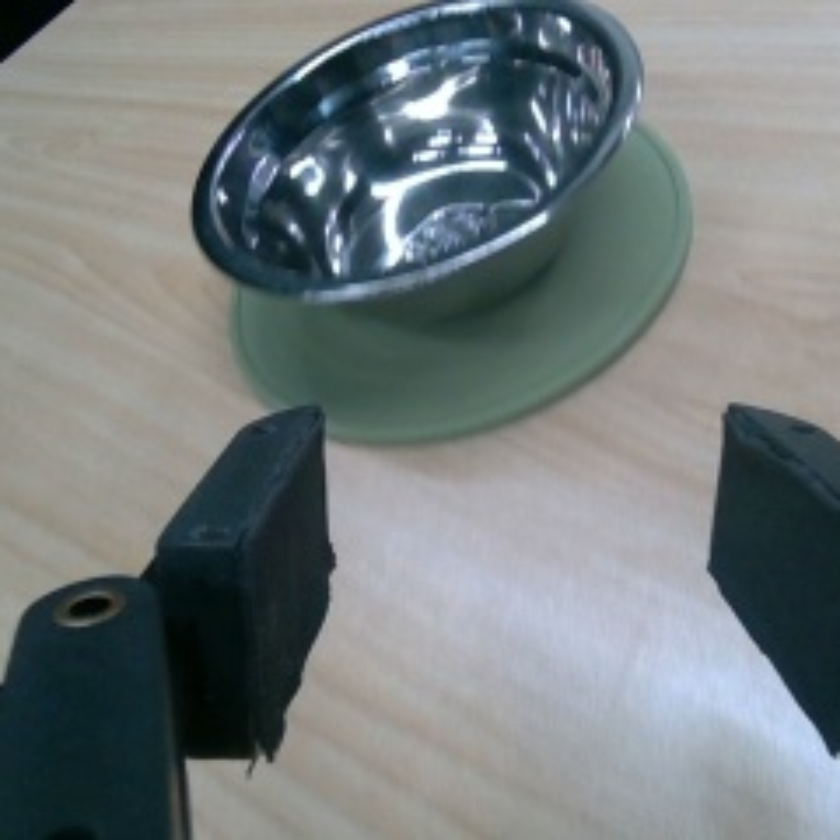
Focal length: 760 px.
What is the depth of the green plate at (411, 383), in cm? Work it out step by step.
Real size ≈ 14.2 cm
Edge pixels: (263, 401), (690, 225)
Size in the image = √((690 − 263)² + (401 − 225)²) = 462 px
Distance from the camera = focal length × real size / size in the image = 760 × 14.2 / 462 = 23.4 cm
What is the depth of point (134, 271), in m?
0.313
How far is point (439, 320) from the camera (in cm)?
23.1
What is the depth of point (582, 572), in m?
0.180
